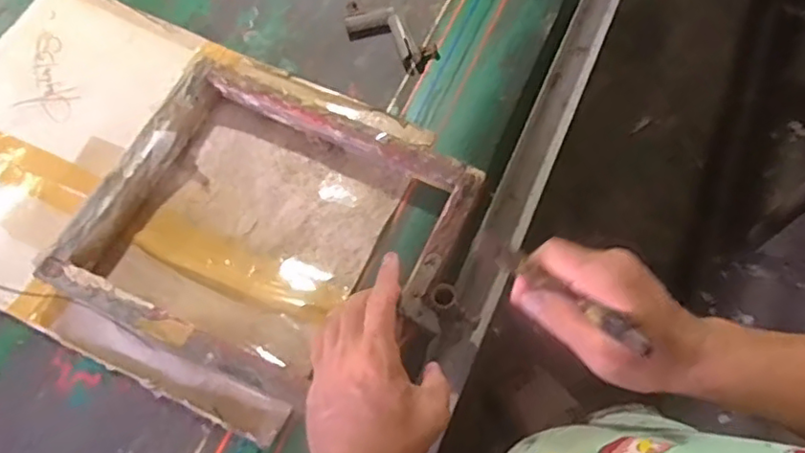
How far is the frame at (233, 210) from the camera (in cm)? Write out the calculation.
Edges: (98, 184), (436, 331)
Actual size ≈ 35.7 cm
Size in pixels = sqrt((436 - 98)^2 + (331 - 184)^2) = 369 px
Focal length ≈ 610 px
Distance from the camera = focal length * actual size / size in pixels = 610 * 35.7 / 369 = 59.0 cm
